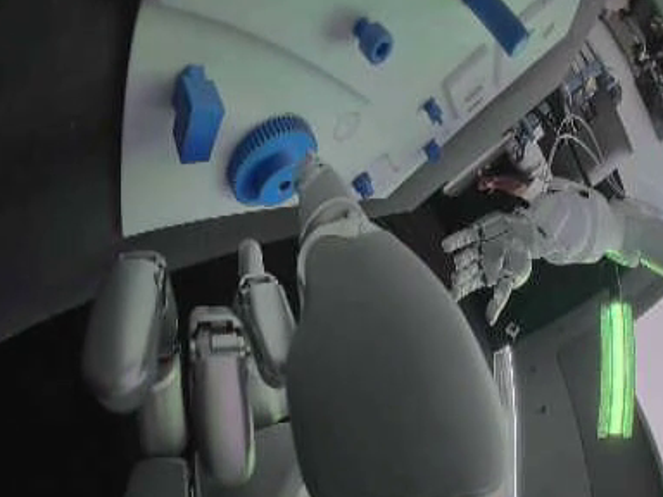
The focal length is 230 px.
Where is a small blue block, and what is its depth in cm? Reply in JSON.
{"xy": [195, 113], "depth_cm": 6.4}
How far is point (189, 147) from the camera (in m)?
0.073
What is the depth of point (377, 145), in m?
0.212
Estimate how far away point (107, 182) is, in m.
0.088
